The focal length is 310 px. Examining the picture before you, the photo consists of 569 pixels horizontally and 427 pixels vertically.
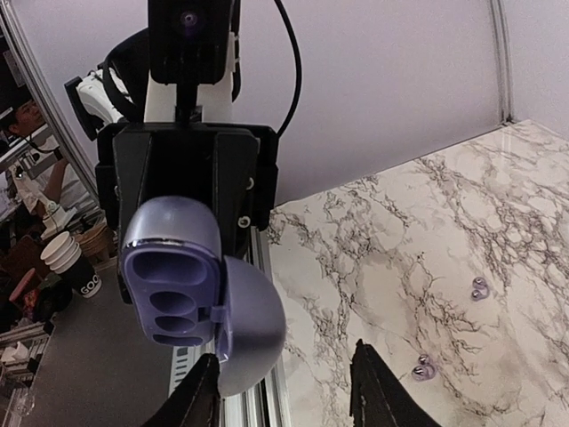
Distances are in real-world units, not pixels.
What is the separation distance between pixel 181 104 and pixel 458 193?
48.6 centimetres

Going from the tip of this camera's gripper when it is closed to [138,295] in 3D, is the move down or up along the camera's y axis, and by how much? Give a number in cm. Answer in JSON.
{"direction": "up", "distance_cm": 2.8}

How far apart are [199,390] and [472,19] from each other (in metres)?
0.824

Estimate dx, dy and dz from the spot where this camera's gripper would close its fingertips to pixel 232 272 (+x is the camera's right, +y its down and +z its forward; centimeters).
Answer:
(-1.2, -3.7, -1.9)

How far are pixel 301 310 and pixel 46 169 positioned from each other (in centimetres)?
75.3

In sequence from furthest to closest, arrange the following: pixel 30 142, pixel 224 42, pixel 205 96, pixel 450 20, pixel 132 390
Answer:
pixel 30 142 → pixel 450 20 → pixel 132 390 → pixel 205 96 → pixel 224 42

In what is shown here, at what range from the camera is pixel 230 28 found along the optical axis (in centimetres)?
11.9

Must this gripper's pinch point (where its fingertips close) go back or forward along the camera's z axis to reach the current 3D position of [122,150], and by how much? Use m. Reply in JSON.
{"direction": "forward", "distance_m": 0.028}

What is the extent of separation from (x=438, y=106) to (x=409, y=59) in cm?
14.0

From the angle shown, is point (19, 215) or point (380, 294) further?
point (19, 215)

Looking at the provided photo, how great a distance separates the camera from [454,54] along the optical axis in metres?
0.566

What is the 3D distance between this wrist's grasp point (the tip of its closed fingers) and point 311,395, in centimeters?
25.8

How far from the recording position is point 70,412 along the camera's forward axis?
0.350 metres

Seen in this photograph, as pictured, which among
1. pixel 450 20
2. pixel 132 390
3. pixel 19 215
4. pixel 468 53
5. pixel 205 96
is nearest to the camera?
pixel 205 96

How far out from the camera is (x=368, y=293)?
1.270 ft

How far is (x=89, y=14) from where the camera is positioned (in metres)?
0.439

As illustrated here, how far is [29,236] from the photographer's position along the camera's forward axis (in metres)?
2.213

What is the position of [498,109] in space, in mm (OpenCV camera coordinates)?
(591, -271, 642)

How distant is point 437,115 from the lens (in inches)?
25.26

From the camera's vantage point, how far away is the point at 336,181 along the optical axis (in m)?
0.706

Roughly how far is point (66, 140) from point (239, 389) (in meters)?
0.678

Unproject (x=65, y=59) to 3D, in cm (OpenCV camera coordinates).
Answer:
(-43.9, -31.6, 47.7)

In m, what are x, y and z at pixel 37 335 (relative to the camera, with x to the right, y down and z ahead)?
(-0.567, 0.294, 0.531)

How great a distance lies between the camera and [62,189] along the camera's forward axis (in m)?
1.175

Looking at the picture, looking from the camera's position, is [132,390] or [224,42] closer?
[224,42]

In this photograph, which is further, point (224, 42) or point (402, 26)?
point (402, 26)

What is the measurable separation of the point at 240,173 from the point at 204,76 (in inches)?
1.89
